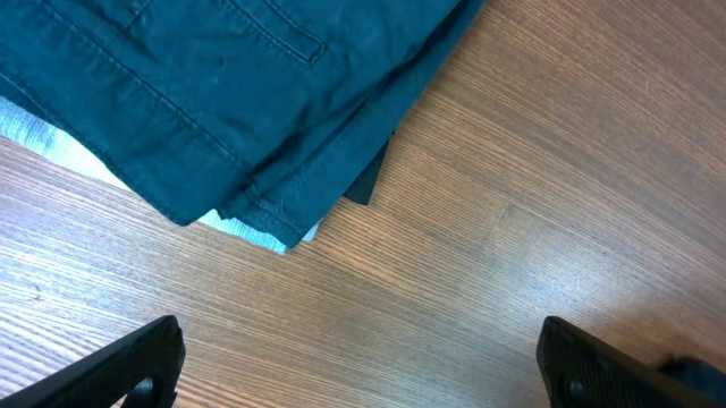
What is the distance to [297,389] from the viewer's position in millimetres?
279

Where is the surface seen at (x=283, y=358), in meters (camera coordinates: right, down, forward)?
(-0.060, 0.114, 0.272)

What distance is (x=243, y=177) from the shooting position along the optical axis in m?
0.17

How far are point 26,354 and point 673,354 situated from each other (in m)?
0.52

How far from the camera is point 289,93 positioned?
163mm

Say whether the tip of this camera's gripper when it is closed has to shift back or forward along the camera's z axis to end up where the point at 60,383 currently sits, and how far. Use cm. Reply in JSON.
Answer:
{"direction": "back", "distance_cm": 3.5}

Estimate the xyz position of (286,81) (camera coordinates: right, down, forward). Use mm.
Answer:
(-34, -55, 163)

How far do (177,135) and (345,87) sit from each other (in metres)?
0.08

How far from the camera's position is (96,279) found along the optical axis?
240 mm

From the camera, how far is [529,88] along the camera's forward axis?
0.27m

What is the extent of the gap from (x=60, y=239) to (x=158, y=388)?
8.23 inches

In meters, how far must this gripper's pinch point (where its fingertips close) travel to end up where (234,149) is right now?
0.10

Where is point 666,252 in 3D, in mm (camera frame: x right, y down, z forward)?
(258, 40, 311)

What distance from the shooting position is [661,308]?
1.056 ft

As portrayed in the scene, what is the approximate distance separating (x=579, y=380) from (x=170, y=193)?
160mm

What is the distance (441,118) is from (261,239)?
0.15m

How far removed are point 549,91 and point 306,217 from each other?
0.654 feet

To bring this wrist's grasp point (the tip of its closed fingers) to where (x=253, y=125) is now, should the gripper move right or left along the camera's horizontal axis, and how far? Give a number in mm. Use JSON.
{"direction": "left", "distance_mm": 47}

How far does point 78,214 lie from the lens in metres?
0.23

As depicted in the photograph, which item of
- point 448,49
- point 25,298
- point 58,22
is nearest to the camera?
point 58,22

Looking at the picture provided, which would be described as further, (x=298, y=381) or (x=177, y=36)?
(x=298, y=381)

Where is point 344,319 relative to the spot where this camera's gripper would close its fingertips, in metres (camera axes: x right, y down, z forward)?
(-0.014, 0.051, 0.179)

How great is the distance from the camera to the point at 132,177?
0.521 feet

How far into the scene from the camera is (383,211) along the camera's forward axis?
0.864 ft

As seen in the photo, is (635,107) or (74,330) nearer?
(74,330)

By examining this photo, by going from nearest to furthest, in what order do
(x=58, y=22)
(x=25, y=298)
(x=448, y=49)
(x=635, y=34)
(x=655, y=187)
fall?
(x=58, y=22), (x=448, y=49), (x=25, y=298), (x=635, y=34), (x=655, y=187)
